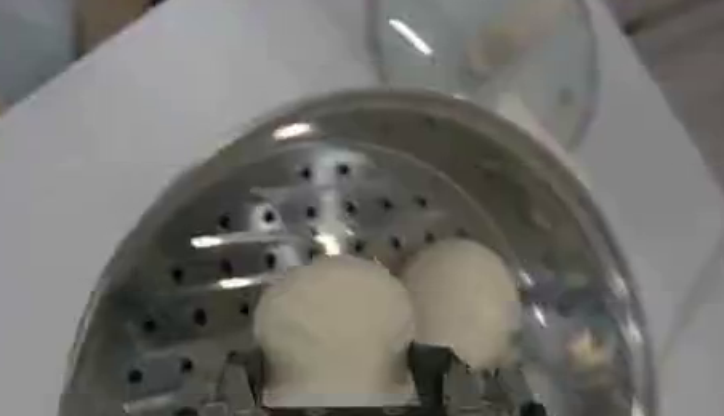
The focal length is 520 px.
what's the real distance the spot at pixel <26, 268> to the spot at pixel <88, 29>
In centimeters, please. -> 61.7 cm
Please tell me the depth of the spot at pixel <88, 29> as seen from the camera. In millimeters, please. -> 822 mm
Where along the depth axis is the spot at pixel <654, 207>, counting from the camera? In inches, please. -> 25.7 in
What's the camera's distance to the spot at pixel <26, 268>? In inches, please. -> 13.6 in
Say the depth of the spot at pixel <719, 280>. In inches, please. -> 26.0 in
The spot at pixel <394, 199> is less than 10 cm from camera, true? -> no
